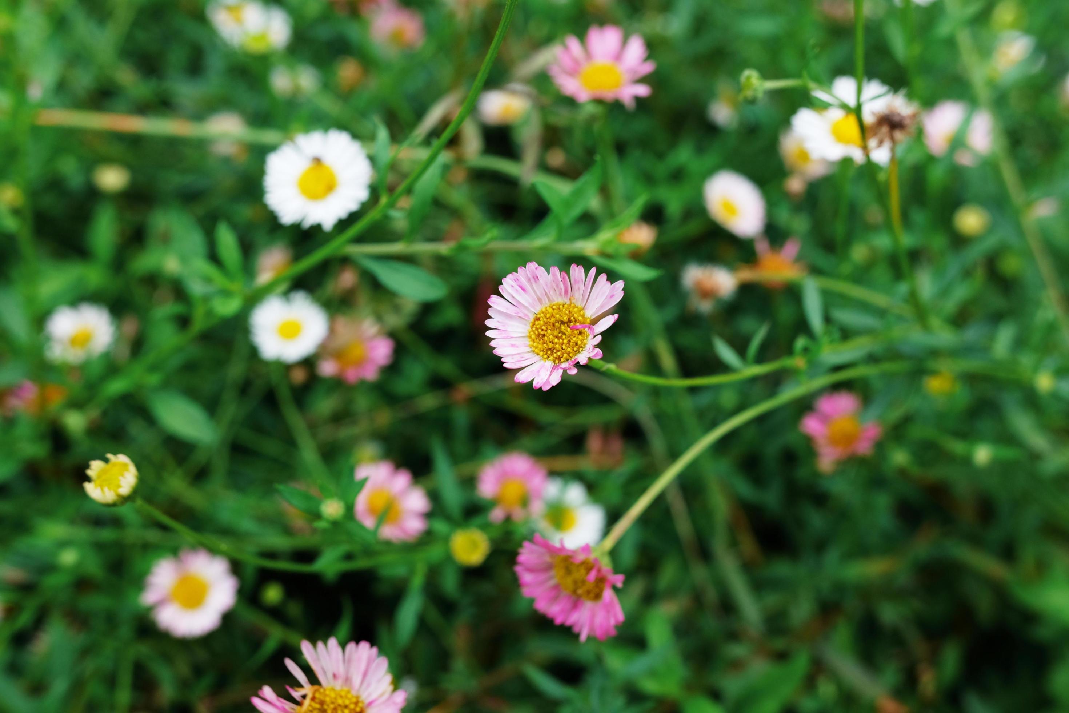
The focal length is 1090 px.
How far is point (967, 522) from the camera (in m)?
0.241
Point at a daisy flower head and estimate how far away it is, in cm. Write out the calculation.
Position in the image: (551, 321)
Endpoints: (496, 354), (622, 280)
Apparent span = sqrt((622 - 496)^2 + (354 - 280)^2) = 146 px
Actual span: about 2.0 cm
Depth = focal length * actual span / apparent span = 1090 * 2.0 / 146 = 14.9 cm
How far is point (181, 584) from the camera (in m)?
0.225
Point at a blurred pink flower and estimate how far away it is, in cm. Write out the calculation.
Position in the image: (570, 587)
Endpoints: (520, 548), (617, 624)
Apparent span = sqrt((617 - 520)^2 + (624 - 548)^2) = 123 px
Actual span: about 1.9 cm
Depth = focal length * actual span / apparent span = 1090 * 1.9 / 123 = 16.8 cm
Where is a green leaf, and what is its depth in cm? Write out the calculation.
Position in the image: (405, 279)
Endpoints: (356, 259), (445, 295)
Apparent span = sqrt((445 - 356)^2 + (295 - 259)^2) = 96 px
Actual span: about 1.6 cm
Depth = focal length * actual span / apparent span = 1090 * 1.6 / 96 = 18.2 cm
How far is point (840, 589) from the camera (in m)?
0.237
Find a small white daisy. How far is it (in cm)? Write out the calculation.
Position in the image: (316, 179)
Endpoints: (264, 199), (367, 158)
Apparent span = sqrt((367 - 264)^2 + (199 - 158)^2) = 111 px
Actual span: about 2.0 cm
Depth = focal length * actual span / apparent span = 1090 * 2.0 / 111 = 19.6 cm
